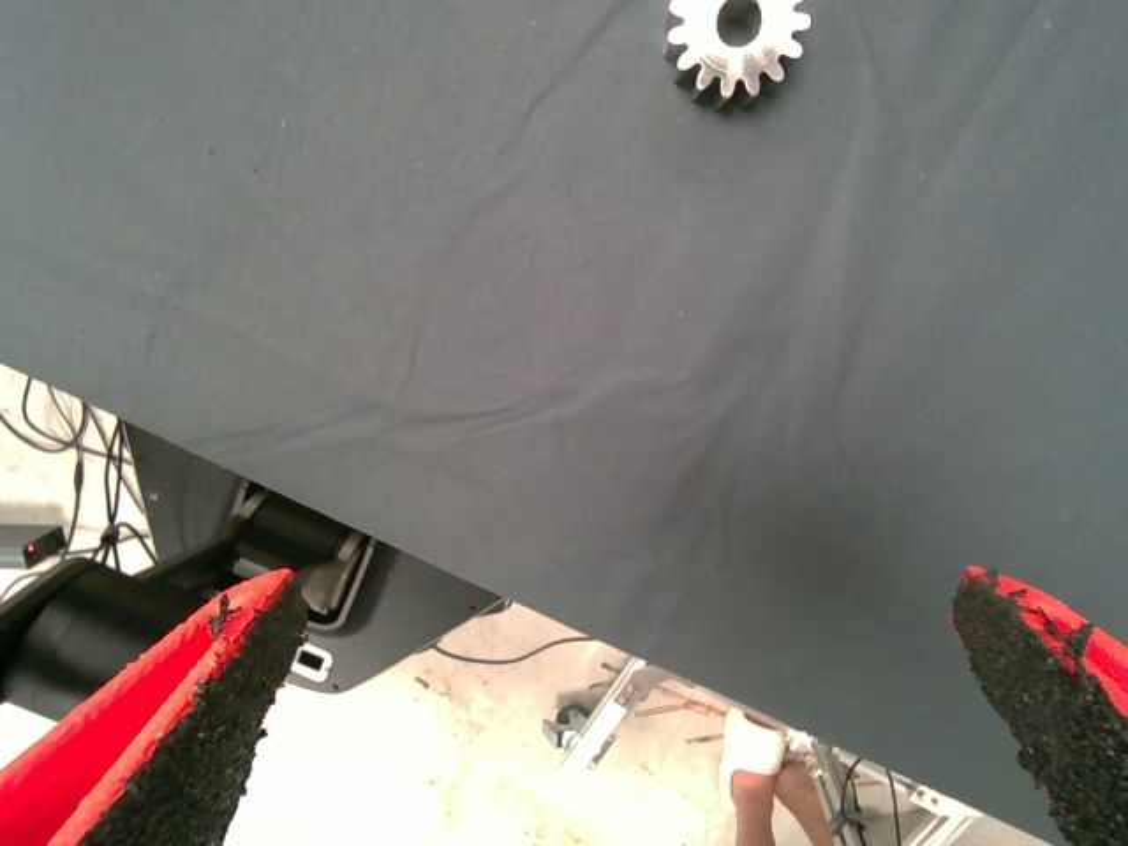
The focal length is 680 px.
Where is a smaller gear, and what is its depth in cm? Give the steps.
Location: (707, 60)
Edge pixels: (667, 52), (801, 52)
Apparent span = 801 − 667 = 134 px
Real span ≈ 5.3 cm
Distance from the camera = focal length × real span / apparent span = 680 × 5.3 / 134 = 26.9 cm
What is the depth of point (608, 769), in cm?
129.8
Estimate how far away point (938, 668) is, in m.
0.342
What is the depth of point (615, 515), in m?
0.327
